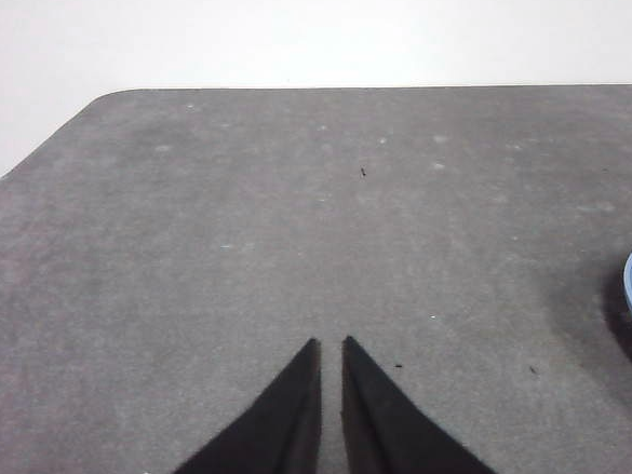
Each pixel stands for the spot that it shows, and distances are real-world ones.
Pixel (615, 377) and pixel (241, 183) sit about 33.0 cm from each other.
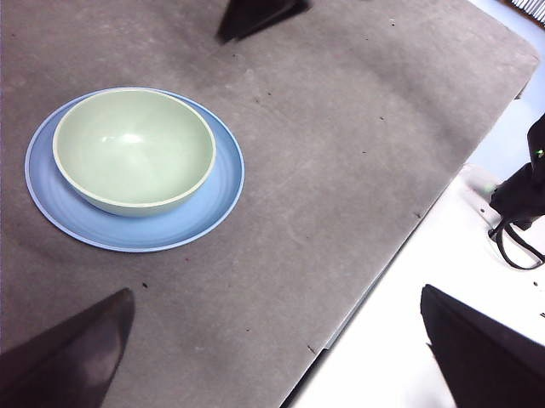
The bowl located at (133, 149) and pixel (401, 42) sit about 50.8 cm from each other.
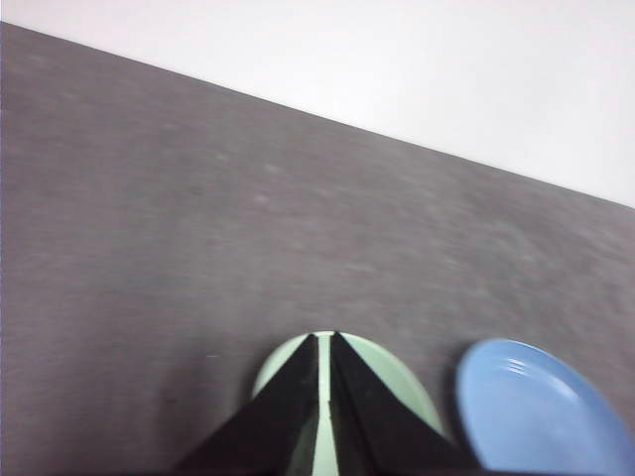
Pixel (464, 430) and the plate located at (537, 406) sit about 11.8 cm from each other.
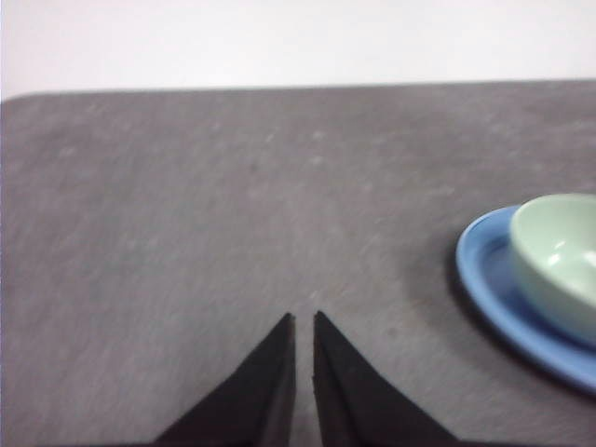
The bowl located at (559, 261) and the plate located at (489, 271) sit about 5.7 cm from each other.
